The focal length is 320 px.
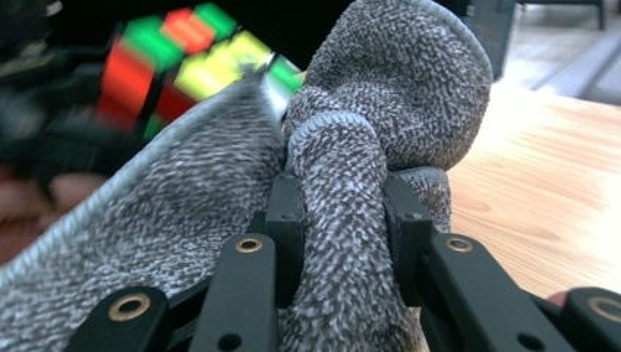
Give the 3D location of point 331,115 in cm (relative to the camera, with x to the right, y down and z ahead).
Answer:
(0.8, -2.1, 11.3)

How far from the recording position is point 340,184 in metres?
0.09

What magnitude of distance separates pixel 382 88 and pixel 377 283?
0.09 m

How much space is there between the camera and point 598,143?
31.5cm

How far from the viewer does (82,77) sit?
15.2cm

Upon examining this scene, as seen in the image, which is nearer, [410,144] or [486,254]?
[486,254]

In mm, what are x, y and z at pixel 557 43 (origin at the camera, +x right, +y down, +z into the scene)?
(1707, -913, 2178)

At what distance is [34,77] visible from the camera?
0.14 meters

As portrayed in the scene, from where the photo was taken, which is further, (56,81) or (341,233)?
(56,81)

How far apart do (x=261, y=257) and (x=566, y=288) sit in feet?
0.75

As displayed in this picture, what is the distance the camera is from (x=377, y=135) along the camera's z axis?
0.384 ft

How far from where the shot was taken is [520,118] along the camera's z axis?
373 mm

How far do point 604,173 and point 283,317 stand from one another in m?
0.34

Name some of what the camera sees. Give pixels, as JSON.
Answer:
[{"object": "blurred cube", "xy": [182, 59]}]

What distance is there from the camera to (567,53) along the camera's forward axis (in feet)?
6.57

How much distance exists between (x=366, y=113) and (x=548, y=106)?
0.38m

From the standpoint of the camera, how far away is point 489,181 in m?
0.29

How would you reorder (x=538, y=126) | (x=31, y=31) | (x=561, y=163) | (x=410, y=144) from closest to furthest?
(x=410, y=144), (x=31, y=31), (x=561, y=163), (x=538, y=126)
